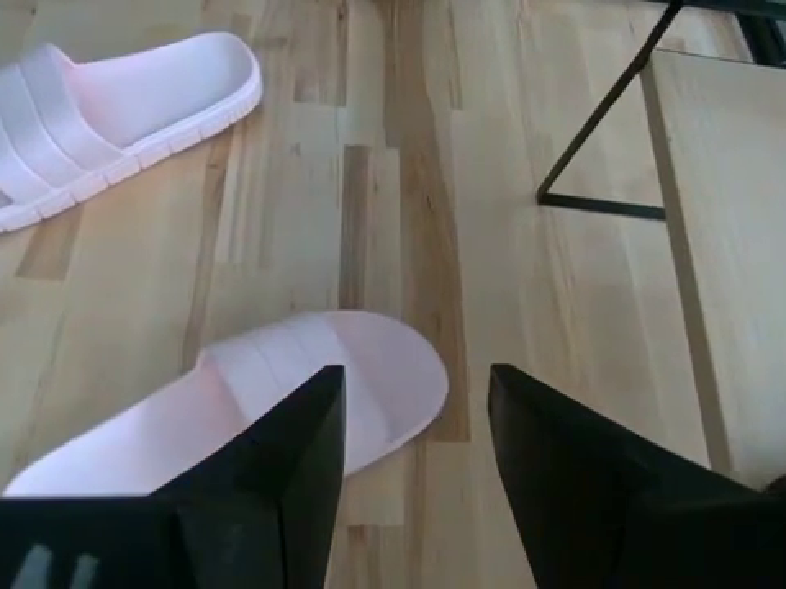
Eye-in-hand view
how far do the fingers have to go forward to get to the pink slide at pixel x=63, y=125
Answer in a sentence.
The approach depth from the fingertips to the pink slide at pixel x=63, y=125 is about 25.5 centimetres.
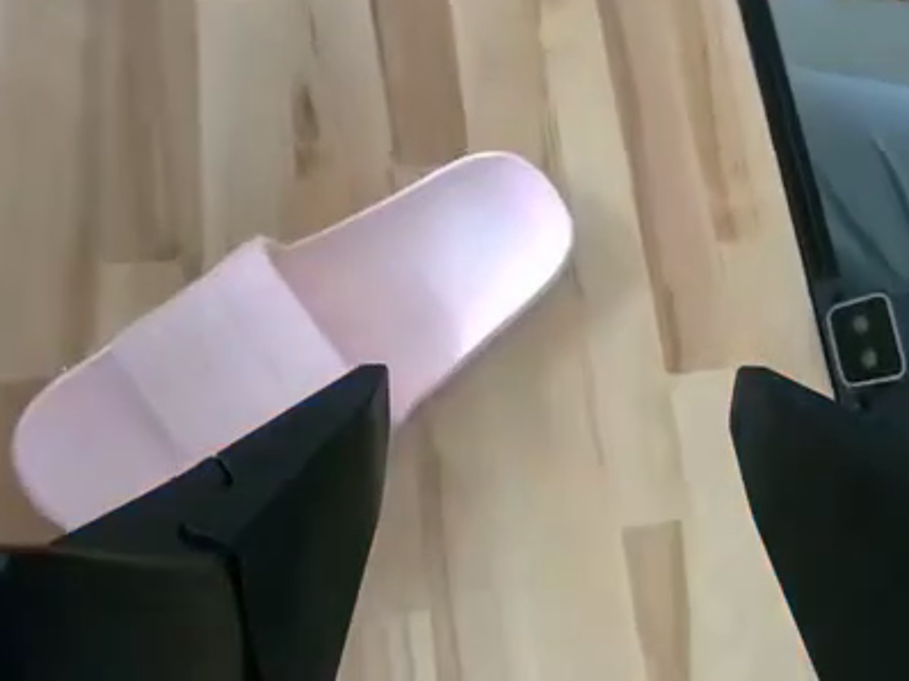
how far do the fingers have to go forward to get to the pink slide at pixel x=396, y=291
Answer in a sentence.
The approach depth from the fingertips to the pink slide at pixel x=396, y=291 is about 19.3 centimetres.
